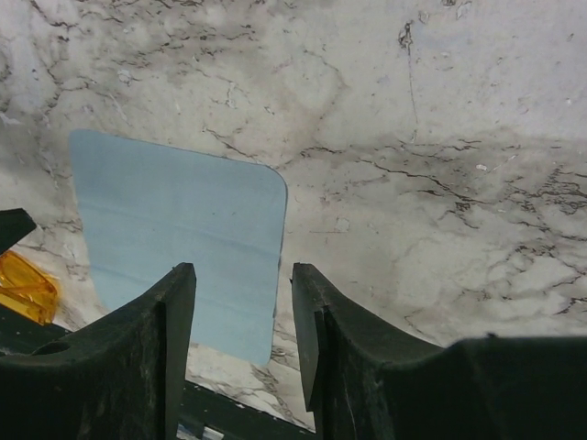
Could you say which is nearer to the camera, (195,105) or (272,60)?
(272,60)

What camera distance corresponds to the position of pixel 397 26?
0.149 metres

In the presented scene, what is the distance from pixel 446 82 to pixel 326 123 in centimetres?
4.9

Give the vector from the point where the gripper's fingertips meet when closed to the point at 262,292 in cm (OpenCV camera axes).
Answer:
(0.1, 2.3, 8.1)

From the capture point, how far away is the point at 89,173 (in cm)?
22.8

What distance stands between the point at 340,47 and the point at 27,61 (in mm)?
172

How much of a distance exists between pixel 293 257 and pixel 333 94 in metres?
0.086

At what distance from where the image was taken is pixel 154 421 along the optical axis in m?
0.089

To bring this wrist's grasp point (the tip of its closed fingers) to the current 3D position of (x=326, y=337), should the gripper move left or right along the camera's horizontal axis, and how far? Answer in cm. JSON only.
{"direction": "right", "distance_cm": 2.6}

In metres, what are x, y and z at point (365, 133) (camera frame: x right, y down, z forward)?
(0.030, -0.037, 0.171)

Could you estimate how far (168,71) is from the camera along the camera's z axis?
0.603ft

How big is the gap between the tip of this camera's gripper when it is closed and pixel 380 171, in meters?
0.074

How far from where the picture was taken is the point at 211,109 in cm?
18.6

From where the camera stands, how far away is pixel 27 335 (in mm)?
343

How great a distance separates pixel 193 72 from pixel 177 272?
0.101m

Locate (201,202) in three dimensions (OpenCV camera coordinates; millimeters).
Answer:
(-50, -10, 213)

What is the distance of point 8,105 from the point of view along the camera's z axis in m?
0.224

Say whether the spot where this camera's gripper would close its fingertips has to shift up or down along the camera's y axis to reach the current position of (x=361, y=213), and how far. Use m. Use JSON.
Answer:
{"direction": "up", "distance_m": 0.022}

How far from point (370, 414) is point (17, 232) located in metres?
0.197

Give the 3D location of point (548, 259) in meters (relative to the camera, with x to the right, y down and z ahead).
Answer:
(0.106, 0.017, 0.172)

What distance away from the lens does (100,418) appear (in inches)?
2.33

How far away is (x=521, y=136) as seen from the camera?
0.506ft

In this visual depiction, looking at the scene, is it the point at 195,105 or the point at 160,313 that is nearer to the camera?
the point at 160,313

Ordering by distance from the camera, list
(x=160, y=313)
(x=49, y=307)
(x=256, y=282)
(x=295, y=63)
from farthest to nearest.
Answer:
(x=49, y=307), (x=256, y=282), (x=295, y=63), (x=160, y=313)

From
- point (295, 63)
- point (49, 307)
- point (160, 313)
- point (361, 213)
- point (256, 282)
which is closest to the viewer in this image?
point (160, 313)

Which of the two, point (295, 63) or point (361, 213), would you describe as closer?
point (295, 63)

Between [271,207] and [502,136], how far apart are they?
0.104 metres
